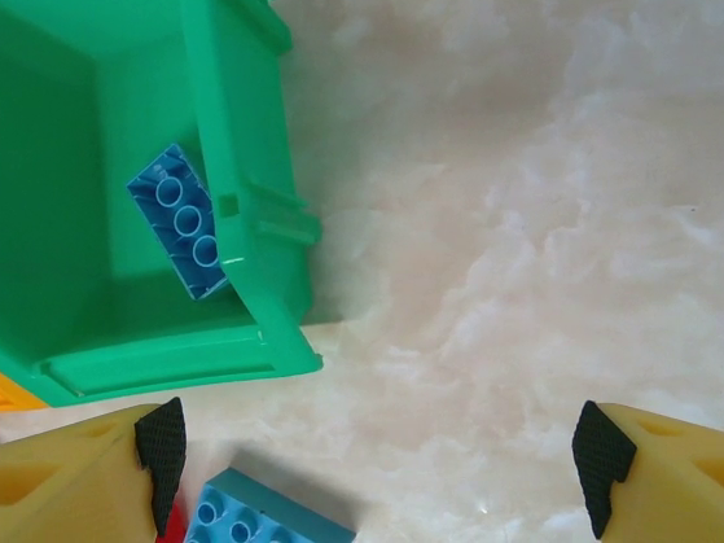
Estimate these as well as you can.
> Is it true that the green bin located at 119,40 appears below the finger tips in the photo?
no
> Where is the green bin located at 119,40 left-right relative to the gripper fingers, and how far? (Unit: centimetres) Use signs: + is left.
+12.6
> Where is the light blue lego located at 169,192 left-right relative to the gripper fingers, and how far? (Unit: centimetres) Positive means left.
+8.9
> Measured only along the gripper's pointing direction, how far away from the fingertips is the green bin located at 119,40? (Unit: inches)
7.8
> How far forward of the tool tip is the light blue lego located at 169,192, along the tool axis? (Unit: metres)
0.139
